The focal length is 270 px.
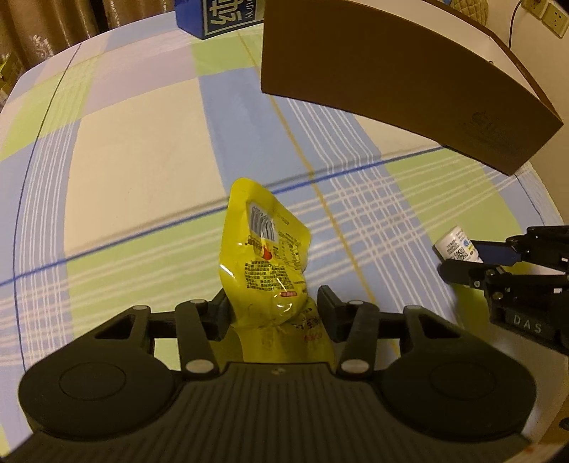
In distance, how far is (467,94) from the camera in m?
0.182

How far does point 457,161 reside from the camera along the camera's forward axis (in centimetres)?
24.5

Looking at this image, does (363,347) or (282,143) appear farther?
(282,143)

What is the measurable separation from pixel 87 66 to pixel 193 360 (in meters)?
0.441

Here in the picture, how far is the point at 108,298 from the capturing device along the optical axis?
0.157m

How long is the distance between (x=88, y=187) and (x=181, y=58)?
20.4 centimetres

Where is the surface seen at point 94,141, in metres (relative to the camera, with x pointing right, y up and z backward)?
(-0.186, 0.086, -0.211)

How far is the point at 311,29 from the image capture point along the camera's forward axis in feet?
0.573

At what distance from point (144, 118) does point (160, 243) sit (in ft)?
0.457

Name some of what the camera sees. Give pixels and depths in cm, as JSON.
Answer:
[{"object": "pill bottle", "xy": [455, 245], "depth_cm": 17.1}, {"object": "blue carton", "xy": [221, 18], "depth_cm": 28.5}, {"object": "yellow snack packet", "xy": [264, 264], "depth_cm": 13.2}, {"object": "brown box", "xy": [391, 71], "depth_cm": 19.2}]

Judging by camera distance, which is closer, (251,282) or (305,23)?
(251,282)

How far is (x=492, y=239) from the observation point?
0.672ft

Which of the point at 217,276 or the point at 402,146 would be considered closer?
the point at 217,276

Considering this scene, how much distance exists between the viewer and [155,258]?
0.174m

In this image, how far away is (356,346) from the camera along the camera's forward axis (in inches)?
2.76

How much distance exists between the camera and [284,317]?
0.129 meters

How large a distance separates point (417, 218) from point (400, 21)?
0.167 meters

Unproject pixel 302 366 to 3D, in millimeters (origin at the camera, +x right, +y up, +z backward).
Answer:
(6, -36, -61)
